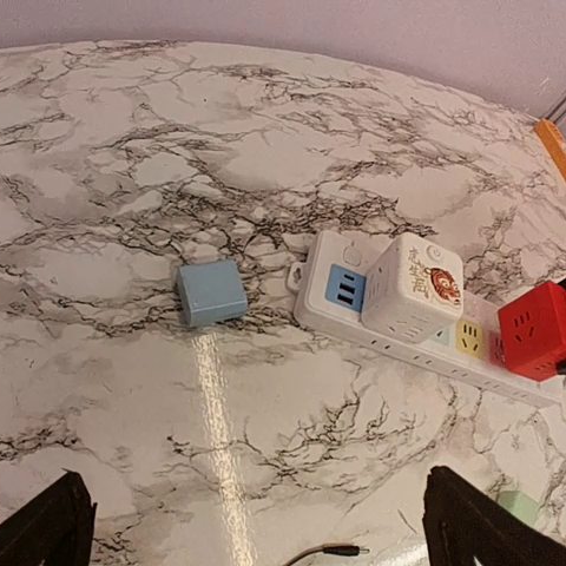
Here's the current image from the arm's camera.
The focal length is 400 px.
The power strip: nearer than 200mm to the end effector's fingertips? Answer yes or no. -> No.
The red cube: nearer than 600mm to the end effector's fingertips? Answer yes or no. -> Yes.
